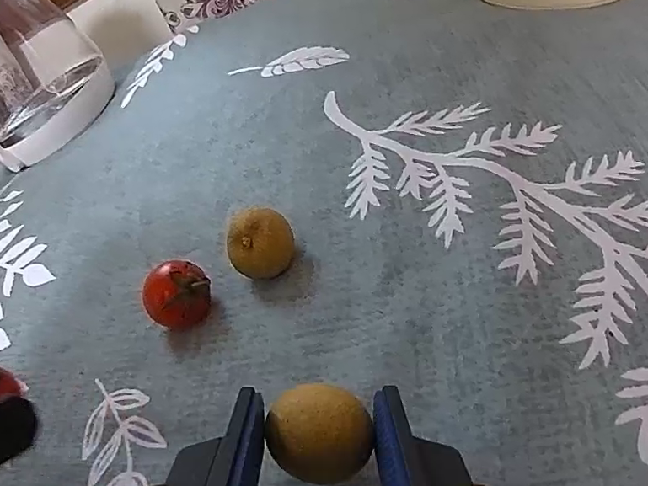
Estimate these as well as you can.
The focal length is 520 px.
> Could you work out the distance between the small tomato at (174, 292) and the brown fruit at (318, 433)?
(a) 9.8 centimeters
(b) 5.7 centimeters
a
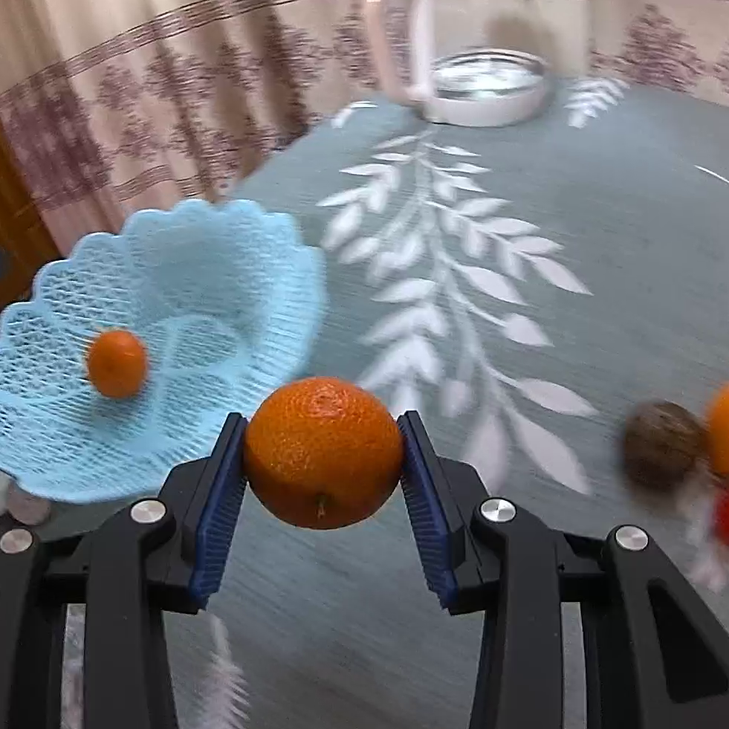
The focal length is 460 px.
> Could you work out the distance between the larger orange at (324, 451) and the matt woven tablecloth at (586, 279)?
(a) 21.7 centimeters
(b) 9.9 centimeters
a
